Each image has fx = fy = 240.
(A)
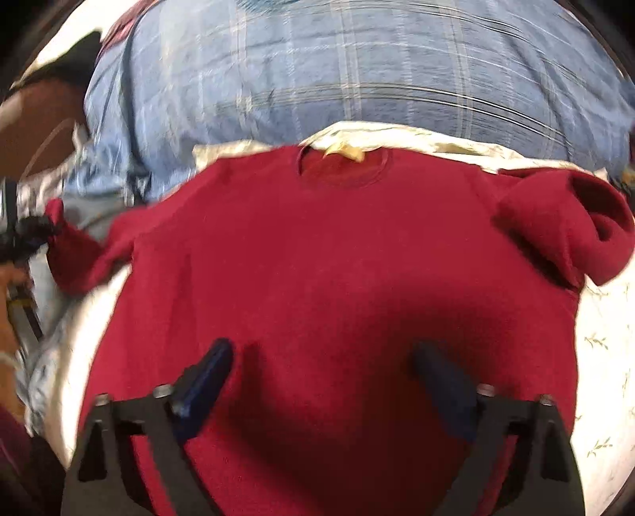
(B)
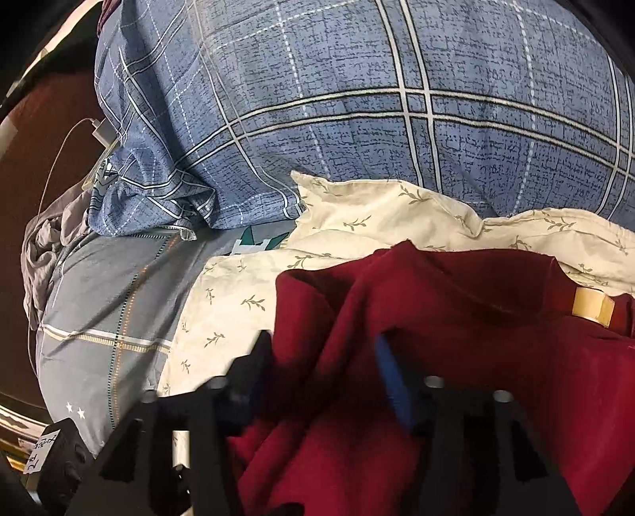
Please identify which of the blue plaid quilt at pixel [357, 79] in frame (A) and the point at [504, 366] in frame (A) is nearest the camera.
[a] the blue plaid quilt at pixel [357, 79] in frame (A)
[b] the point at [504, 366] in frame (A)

[b]

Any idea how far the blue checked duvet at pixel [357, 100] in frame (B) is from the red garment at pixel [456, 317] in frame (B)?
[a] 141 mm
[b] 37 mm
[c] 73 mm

[a]

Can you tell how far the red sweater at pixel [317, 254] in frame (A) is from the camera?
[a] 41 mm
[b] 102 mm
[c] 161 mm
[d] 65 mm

[c]

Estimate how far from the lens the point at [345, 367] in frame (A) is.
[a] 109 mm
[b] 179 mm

[a]

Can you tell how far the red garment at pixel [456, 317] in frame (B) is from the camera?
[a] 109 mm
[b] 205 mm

[a]

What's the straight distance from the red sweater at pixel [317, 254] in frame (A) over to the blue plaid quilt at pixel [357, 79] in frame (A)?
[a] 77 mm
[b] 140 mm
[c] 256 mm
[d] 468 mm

[c]

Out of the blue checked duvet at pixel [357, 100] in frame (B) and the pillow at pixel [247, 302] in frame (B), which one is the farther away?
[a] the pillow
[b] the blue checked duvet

[a]

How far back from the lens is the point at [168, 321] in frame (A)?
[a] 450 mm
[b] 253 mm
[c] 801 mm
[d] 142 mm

[d]

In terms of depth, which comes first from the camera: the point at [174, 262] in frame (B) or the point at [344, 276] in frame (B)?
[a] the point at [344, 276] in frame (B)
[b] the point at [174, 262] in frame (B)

[a]

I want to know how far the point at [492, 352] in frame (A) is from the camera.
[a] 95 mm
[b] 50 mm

[a]

